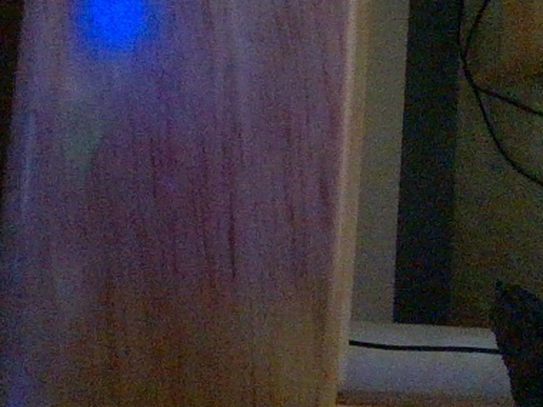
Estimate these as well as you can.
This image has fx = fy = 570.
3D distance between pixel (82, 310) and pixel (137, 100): 2.6 centimetres
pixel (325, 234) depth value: 7.1 centimetres
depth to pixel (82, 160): 6.6 centimetres
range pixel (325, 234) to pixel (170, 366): 2.4 centimetres
